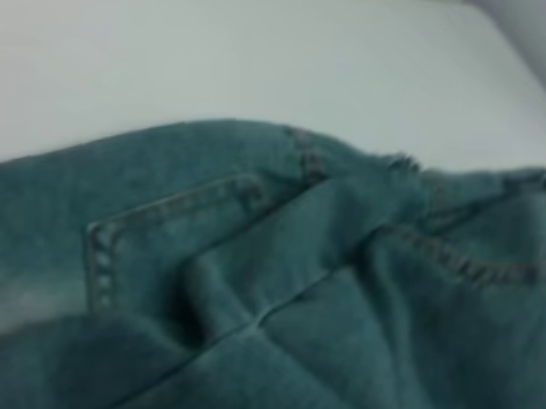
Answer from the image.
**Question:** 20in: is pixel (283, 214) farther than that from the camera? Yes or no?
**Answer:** No.

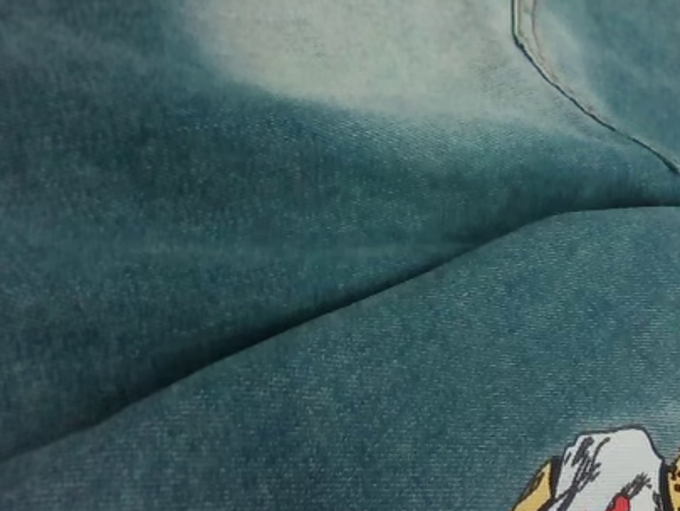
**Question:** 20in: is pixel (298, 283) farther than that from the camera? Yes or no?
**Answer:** No.

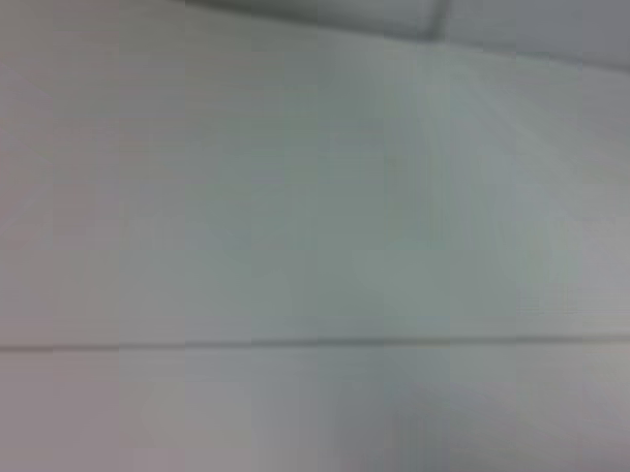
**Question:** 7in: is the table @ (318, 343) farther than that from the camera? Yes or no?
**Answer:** Yes.

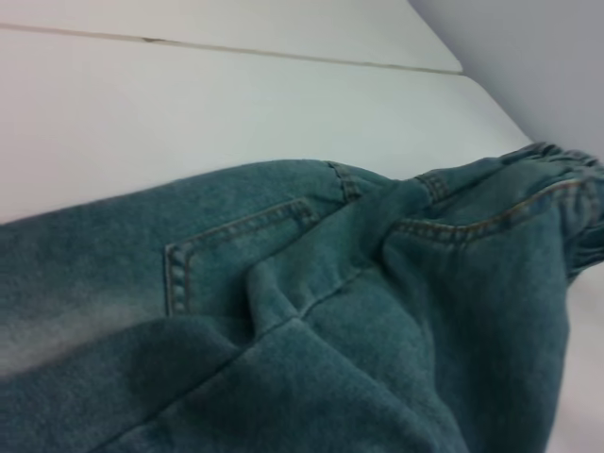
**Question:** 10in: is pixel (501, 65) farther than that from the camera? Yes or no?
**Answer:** Yes.

